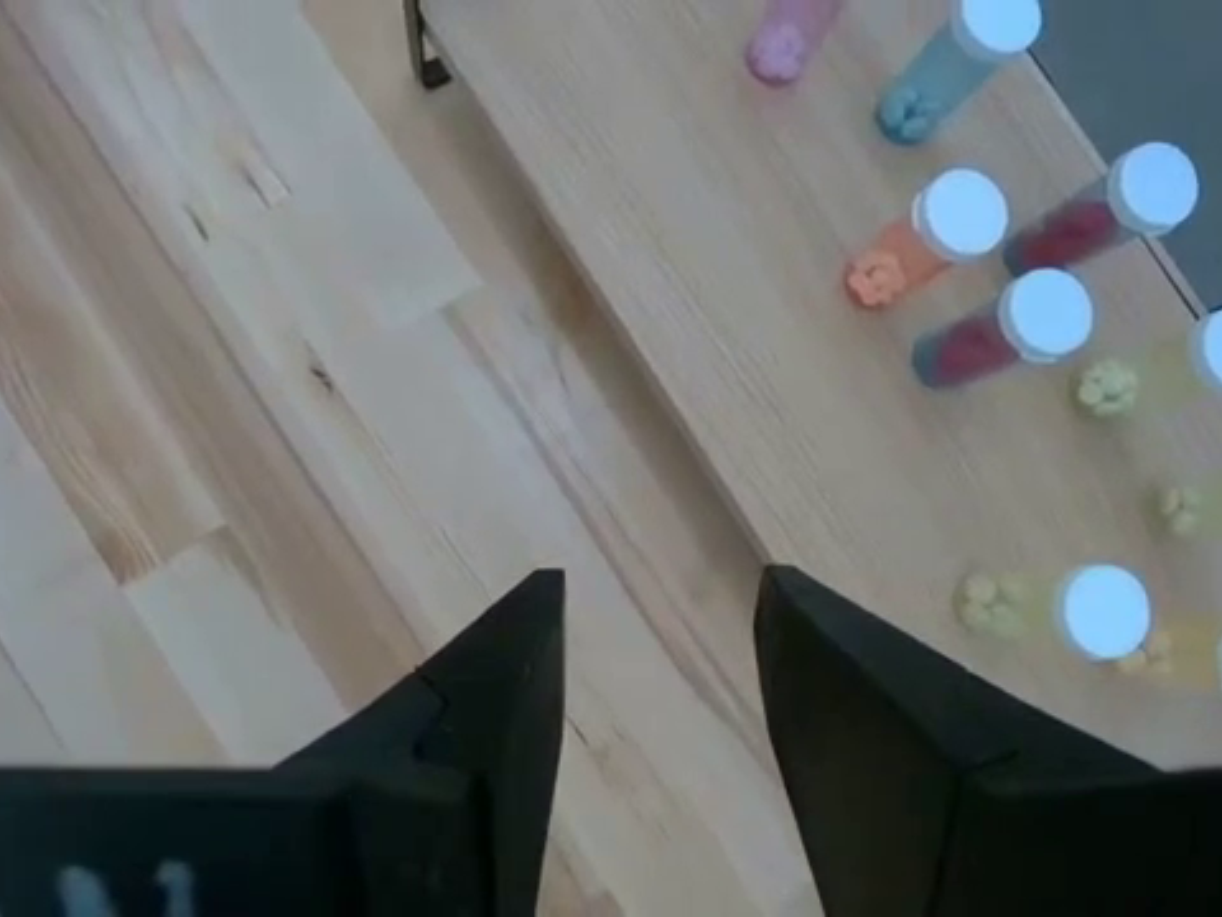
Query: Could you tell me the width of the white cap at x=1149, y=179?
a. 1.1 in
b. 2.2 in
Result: a. 1.1 in
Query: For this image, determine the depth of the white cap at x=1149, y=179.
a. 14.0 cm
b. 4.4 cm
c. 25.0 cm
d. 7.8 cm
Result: c. 25.0 cm
